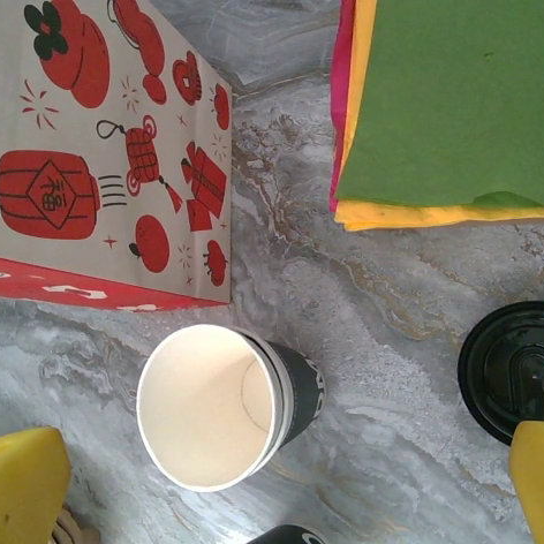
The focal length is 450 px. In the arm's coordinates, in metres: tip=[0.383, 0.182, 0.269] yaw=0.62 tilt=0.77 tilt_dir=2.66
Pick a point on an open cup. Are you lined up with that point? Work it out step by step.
Open cup: at (217, 403)
Spot straight below the gripper: (432, 400)
Error right in the image: about -0.140 m
Error up in the image: about -0.001 m
Image right, in the arm's axes = (cos(yaw), sin(yaw)) = (cos(0.62), sin(0.62)) = (0.814, 0.581)
Image up, in the arm's axes = (-sin(yaw), cos(yaw)) = (-0.581, 0.814)
Move = error right * image right + error up * image up = -0.140 * (0.814, 0.581) + (-0.001) * (-0.581, 0.814) = (-0.113, -0.082) m
Goal = tip + move = (0.383, 0.182) + (-0.113, -0.082) = (0.270, 0.100) m
Length of the move = sqrt((-0.113)^2 + (-0.082)^2) = 0.140 m
Lined up (within 0.02 m)? 0.140 >= 0.02, so no
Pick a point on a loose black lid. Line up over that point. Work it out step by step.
Loose black lid: at (542, 371)
Spot straight below the gripper: (432, 400)
Error right in the image: about 0.070 m
Error up in the image: about 0.017 m
Image right, in the arm's axes = (cos(yaw), sin(yaw)) = (cos(0.62), sin(0.62)) = (0.814, 0.581)
Image up, in the arm's axes = (-sin(yaw), cos(yaw)) = (-0.581, 0.814)
Move = error right * image right + error up * image up = 0.070 * (0.814, 0.581) + 0.017 * (-0.581, 0.814) = (0.047, 0.055) m
Goal = tip + move = (0.383, 0.182) + (0.047, 0.055) = (0.430, 0.237) m
Length of the move = sqrt(0.047^2 + 0.055^2) = 0.072 m
Lined up before moving (within 0.02 m)? 0.072 >= 0.02, so no
